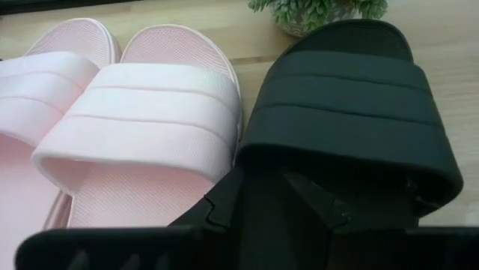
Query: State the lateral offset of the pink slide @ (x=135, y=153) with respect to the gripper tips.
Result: Maybe 0.058 m to the left.
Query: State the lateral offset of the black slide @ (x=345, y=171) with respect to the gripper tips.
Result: Maybe 0.038 m to the right.
